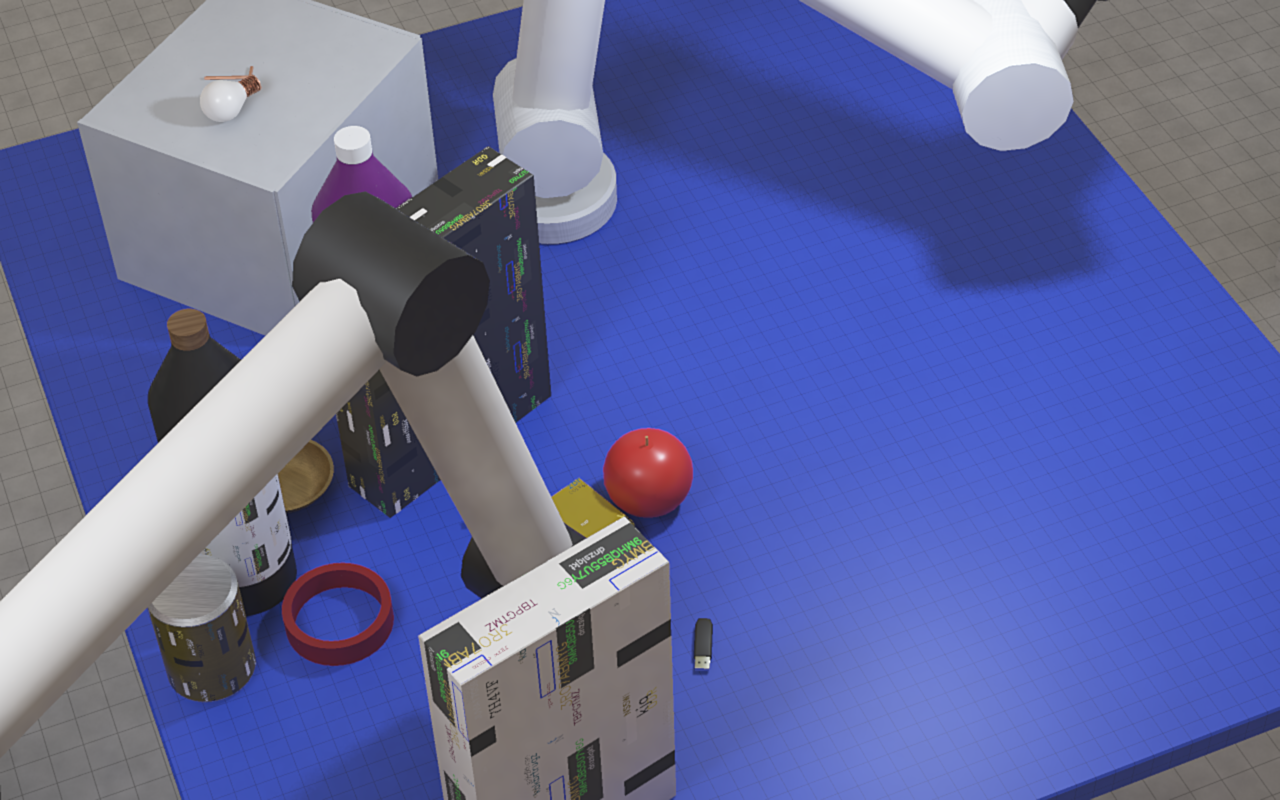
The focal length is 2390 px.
Depth to the surface at (301, 348), please. Measure in feet. Just the number. 4.8
How far away does the box at pixel (560, 680) sit from the point where this was shot in feet? Just the number. 5.6
What's the distance to the can at pixel (204, 632) from the camera position in feet? Just the number. 6.3
What's the straight distance from the surface at (149, 584) over to the can at pixel (204, 632) in feet? Just the number. 1.6
By how much does the camera's distance to the surface at (857, 244) exceed its distance to the surface at (149, 584) in feet? Just the number. 3.0
